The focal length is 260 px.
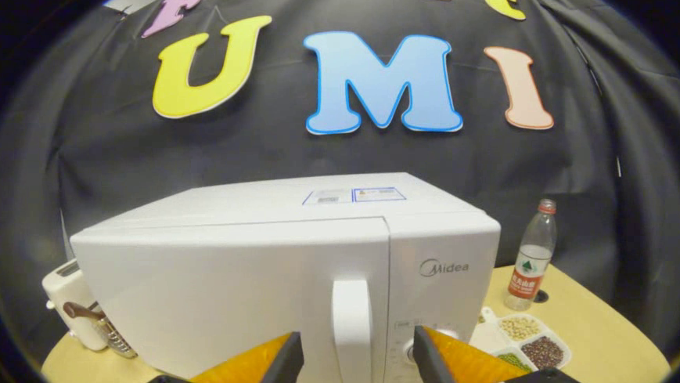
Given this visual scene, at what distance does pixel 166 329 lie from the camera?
163 millimetres

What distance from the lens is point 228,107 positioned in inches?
19.72

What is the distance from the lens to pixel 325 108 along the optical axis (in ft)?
1.690

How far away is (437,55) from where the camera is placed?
1.628 ft

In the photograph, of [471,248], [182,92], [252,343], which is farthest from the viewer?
[182,92]

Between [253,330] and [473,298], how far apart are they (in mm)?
167

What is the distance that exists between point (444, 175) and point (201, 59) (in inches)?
27.12

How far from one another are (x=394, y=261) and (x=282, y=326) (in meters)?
0.100

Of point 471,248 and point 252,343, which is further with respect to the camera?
point 252,343

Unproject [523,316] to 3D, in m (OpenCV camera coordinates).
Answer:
(0.323, 0.237, 0.297)

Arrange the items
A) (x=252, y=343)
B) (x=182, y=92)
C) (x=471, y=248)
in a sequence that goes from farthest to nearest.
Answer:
1. (x=182, y=92)
2. (x=252, y=343)
3. (x=471, y=248)

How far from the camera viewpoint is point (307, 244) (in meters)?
0.139

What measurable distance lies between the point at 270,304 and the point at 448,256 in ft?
0.404

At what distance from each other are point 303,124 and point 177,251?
1.406 feet

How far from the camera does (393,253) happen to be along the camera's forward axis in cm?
13.8

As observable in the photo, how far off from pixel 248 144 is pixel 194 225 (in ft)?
1.264

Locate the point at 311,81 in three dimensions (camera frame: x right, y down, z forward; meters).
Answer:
(-0.066, -0.283, 0.510)

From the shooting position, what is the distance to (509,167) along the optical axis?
20.14 inches

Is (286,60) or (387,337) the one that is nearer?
(387,337)

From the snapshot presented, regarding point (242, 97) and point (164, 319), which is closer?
point (164, 319)

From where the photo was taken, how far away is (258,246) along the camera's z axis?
0.140 metres

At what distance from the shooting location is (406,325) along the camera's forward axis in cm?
14.9

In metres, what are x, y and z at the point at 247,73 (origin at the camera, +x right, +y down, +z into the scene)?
(-0.209, -0.311, 0.484)
